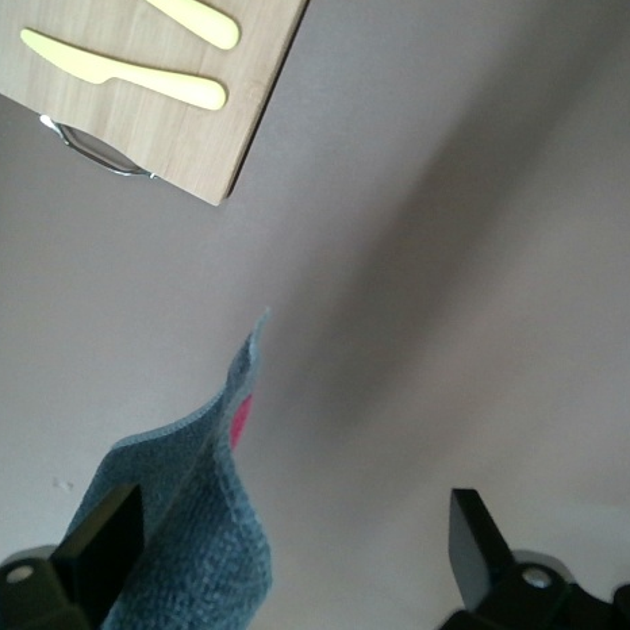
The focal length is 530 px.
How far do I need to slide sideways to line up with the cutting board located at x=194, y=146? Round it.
Left by 10 cm
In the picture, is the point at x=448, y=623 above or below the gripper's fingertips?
Below
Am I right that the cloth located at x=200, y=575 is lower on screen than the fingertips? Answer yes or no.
Yes
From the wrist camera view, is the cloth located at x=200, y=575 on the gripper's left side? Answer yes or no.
Yes
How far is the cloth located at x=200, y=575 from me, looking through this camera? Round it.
Roughly 13 cm
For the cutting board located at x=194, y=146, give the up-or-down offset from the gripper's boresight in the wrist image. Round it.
Up by 16 cm
